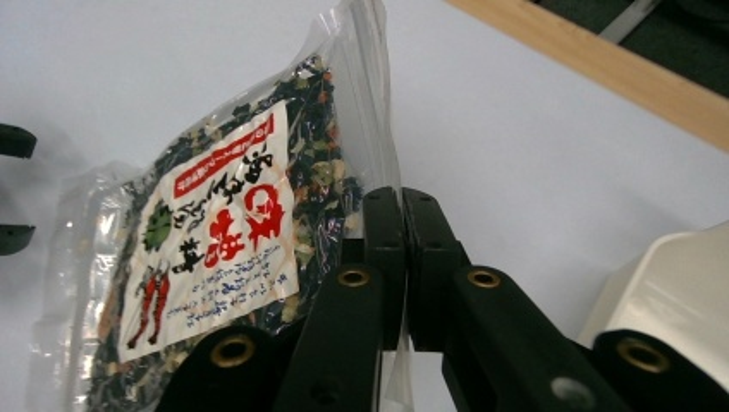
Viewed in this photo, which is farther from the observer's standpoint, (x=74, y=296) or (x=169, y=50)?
(x=169, y=50)

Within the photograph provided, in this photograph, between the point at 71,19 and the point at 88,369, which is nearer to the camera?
the point at 88,369

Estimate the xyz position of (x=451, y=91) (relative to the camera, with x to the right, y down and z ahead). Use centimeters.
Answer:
(7.1, -9.2, 30.2)

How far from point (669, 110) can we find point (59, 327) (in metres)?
0.480

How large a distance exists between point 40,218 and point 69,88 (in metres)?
0.118

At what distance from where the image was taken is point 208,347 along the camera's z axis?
5.8cm

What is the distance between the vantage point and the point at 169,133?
0.937 feet

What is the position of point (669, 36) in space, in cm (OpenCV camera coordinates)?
(99.3, -54.9, 120.6)

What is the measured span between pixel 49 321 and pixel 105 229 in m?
0.063

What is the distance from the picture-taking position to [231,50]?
0.322m

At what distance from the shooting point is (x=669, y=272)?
21.2 centimetres

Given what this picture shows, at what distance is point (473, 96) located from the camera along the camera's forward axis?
0.300 metres

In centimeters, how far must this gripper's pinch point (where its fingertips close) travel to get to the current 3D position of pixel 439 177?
16.4

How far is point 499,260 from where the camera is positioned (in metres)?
0.242

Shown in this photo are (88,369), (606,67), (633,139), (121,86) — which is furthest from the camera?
(606,67)

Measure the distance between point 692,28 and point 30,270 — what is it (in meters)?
1.740

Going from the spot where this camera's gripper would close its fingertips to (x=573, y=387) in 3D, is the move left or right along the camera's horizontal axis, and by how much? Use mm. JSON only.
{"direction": "right", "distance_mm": 18}

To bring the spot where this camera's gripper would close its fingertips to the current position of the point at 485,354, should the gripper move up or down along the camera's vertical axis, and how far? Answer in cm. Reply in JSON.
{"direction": "down", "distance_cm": 1.7}

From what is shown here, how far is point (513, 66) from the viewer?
0.314 m

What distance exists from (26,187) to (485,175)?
33.1 cm

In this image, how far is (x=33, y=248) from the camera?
24.8 centimetres

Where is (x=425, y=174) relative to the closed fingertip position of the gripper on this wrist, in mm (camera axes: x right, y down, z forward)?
(35, -29, 156)

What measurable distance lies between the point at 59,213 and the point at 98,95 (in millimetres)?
106

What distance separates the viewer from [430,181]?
0.875 ft

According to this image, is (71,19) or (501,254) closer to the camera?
(501,254)

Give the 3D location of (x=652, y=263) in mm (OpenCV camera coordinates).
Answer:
(163, 33, 210)

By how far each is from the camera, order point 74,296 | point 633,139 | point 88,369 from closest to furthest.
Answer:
point 88,369 < point 74,296 < point 633,139
